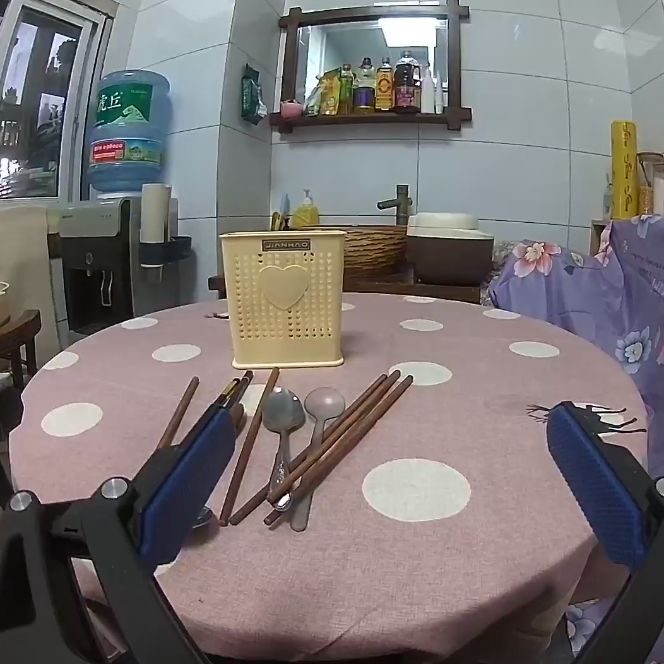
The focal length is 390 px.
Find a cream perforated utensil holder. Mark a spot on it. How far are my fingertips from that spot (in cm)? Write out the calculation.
Where the fingertips would meet: at (393, 401), depth ≈ 12.9 cm
Cream perforated utensil holder: at (282, 279), depth ≈ 41.3 cm
Ahead = object depth − fingertip depth = 41.3 − 12.9 = 28.4 cm
Right of the fingertips ≈ -11.9 cm
Down from the fingertips ≈ -5.4 cm
Total distance = √(ahead² + right² + down²) = √(28.4² + (-11.9)² + (-5.4)²) = 31.3 cm
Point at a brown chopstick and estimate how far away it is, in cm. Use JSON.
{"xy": [359, 430], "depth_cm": 29.6}
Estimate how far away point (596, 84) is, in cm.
123.9
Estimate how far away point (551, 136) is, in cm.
131.4
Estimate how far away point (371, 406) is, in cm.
34.4
